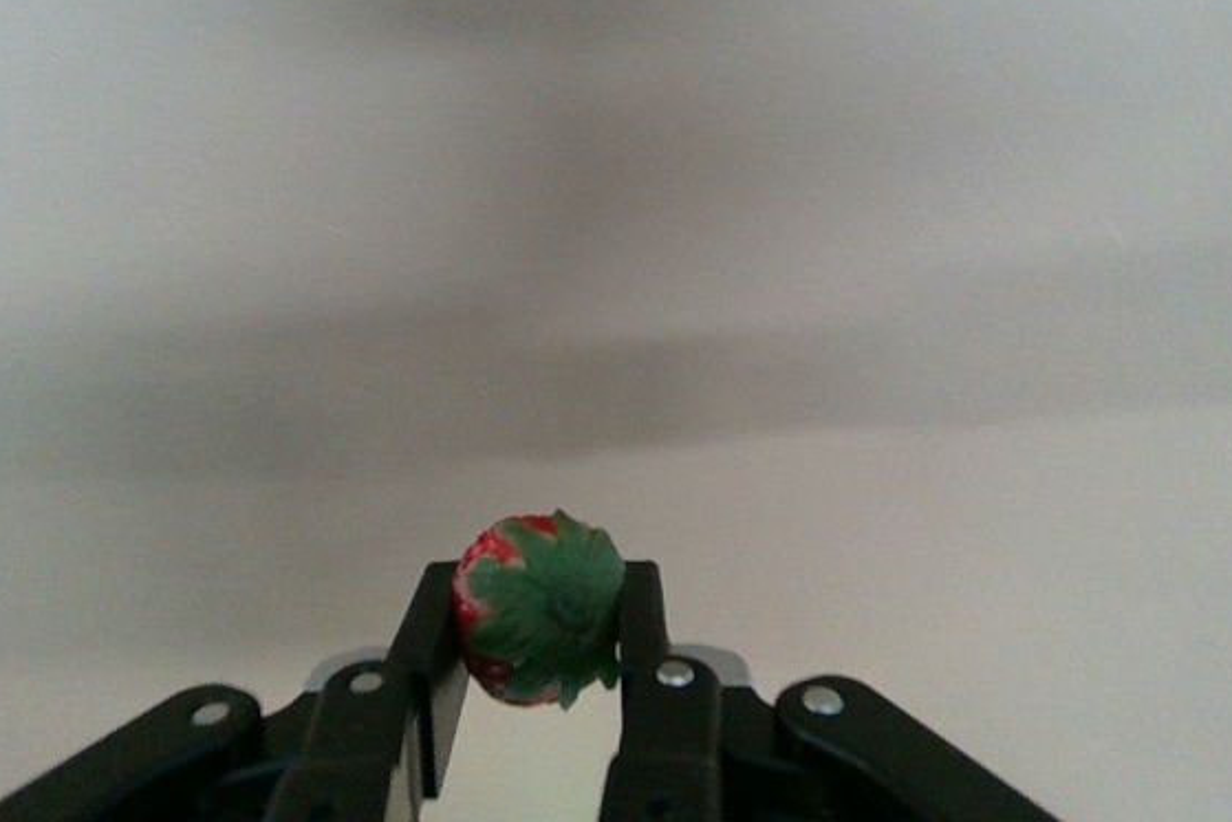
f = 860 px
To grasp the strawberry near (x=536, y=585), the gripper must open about 3 cm.
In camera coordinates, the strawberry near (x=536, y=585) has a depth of 14 cm.
